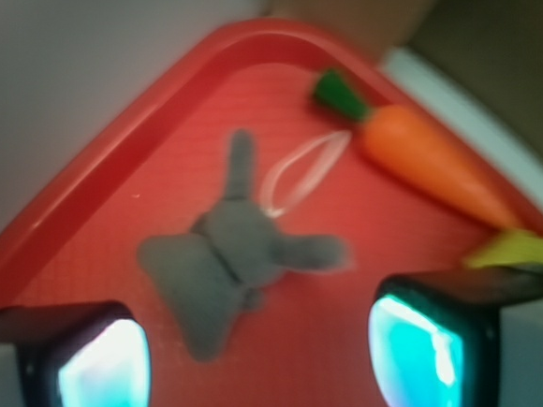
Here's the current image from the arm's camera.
The range from the camera to the spot at pixel (298, 36) is six inches.
From the look of it, the spot at pixel (400, 9) is five inches from the camera.
The estimated depth of the spot at pixel (130, 280) from the camera is five inches.
The spot at pixel (297, 70) has a depth from the camera of six inches.
The vector from the spot at pixel (298, 36) to the spot at pixel (198, 226) has a length of four inches.
The image puts the spot at pixel (198, 226) at a depth of five inches.
The spot at pixel (140, 263) appears at a camera distance of five inches.
